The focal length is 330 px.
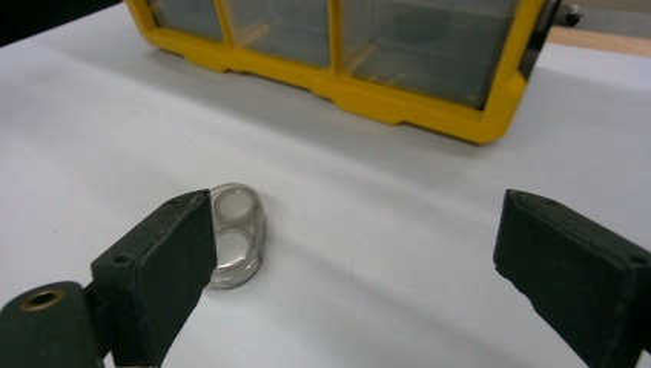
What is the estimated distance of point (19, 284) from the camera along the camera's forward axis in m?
0.188

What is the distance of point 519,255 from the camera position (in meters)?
0.087

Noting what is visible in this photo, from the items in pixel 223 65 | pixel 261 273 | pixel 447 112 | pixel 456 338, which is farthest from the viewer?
pixel 223 65

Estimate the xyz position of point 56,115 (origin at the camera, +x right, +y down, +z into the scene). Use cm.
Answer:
(-24.9, -6.3, 30.7)

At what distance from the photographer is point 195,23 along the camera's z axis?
0.335 meters

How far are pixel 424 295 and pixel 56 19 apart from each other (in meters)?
1.499

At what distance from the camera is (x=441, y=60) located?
0.723 feet

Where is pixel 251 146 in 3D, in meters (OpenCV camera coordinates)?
(-0.057, -0.029, 0.256)

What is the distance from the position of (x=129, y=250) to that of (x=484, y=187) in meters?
0.204

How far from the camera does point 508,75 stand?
0.640ft

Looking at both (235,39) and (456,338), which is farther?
(235,39)

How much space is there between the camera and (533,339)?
0.150 m

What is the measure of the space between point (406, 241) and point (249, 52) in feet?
0.756

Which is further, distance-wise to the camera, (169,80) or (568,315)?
(169,80)

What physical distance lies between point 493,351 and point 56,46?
55.7 cm

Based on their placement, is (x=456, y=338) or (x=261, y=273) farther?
(x=261, y=273)

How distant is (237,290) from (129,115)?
0.213 meters

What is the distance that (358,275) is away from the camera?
0.177 metres

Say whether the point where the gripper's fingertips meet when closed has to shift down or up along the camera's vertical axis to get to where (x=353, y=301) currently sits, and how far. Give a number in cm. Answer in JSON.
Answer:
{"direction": "down", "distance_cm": 5.3}

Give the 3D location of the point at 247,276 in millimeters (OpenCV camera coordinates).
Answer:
(-41, 50, 178)

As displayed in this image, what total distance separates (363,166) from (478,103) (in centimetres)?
8.8

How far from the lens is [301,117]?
0.277 meters

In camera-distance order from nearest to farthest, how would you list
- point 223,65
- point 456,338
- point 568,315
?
1. point 568,315
2. point 456,338
3. point 223,65

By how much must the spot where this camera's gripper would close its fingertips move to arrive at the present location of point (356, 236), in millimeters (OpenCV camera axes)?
(10, 24, 82)

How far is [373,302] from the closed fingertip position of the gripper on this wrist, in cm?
7.7

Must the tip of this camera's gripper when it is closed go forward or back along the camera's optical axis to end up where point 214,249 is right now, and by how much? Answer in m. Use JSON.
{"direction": "back", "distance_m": 0.018}

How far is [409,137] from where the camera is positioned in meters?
0.251
